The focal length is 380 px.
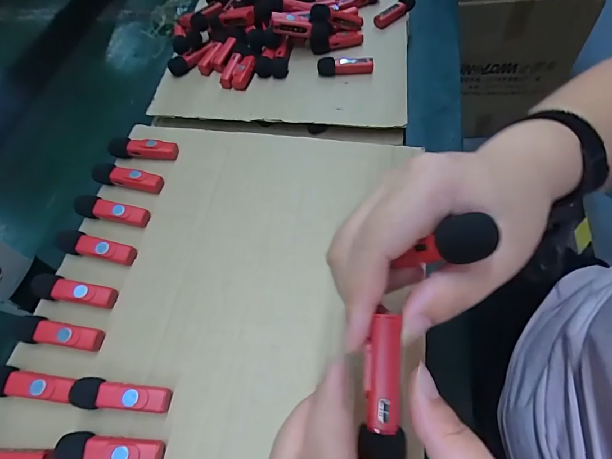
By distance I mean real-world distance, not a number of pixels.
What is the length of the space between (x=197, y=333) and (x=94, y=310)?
84mm

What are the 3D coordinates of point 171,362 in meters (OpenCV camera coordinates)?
(-0.096, 0.095, 0.273)

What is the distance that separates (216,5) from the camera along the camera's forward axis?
518 millimetres

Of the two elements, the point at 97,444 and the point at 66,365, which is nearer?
the point at 97,444

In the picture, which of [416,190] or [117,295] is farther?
[117,295]

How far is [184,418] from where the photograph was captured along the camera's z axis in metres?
0.253

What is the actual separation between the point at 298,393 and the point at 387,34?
0.444m

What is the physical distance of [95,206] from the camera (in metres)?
0.326

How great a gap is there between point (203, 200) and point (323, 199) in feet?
0.363

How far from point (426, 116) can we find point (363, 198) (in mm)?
175

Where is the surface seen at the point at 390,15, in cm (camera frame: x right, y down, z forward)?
(10.8, -27.3, 48.6)

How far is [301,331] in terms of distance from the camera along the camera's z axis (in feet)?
0.912

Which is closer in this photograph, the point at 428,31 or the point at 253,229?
the point at 253,229

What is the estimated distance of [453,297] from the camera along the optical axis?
0.512ft

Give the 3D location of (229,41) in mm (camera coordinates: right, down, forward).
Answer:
(-94, -231, 468)

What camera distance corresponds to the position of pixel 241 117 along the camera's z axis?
43.3 cm

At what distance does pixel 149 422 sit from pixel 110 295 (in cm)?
9.9

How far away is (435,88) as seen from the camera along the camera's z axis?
45.7 cm

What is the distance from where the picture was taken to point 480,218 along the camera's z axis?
148 millimetres

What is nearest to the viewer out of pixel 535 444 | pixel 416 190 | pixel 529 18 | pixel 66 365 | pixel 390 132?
pixel 416 190

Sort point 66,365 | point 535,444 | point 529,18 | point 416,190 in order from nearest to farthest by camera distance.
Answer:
point 416,190
point 66,365
point 535,444
point 529,18

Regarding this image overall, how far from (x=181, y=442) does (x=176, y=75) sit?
15.83 inches

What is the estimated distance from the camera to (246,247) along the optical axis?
1.053ft
